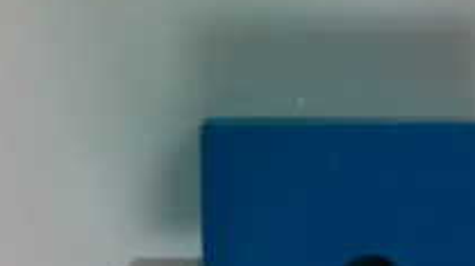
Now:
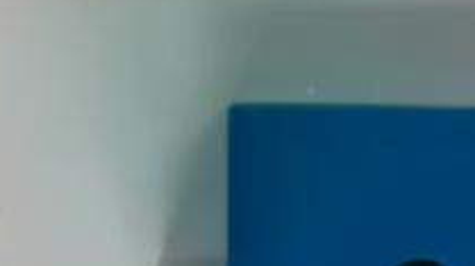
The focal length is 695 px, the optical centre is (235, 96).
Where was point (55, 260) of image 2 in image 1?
[74, 257]
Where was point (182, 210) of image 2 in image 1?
[187, 213]
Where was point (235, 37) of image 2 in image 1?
[234, 59]
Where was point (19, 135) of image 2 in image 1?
[42, 145]
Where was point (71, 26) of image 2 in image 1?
[89, 48]
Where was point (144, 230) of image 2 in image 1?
[153, 231]
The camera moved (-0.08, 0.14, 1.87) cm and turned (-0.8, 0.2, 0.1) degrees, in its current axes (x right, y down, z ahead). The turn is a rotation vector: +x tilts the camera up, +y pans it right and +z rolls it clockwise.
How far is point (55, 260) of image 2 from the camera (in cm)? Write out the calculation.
Same point in image 1: (74, 257)
Lens distortion: small
With the camera's turn undone = (74, 257) rotated by (0.8, -0.2, -0.1) degrees = (72, 247)
Shift in x = 72 - 55 = 17 px
Pixels from centre = 72 - 235 = -163 px
Depth = (focal length · move right - pixels from centre · move ahead) / shift = (695 · (-0.08) - (-163) · 1.87) / 17 = (-55.6 - (-304.81)) / 17 = 249.21 / 17 = 14.7 cm
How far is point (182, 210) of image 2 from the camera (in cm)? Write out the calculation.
Same point in image 1: (187, 213)
Lens distortion: small
With the camera's turn undone = (187, 213) rotated by (0.8, -0.2, -0.1) degrees = (185, 203)
Shift in y = 203 - 210 = -7 px, too small to triangulate
Depth by eye ≈ 15.2 cm
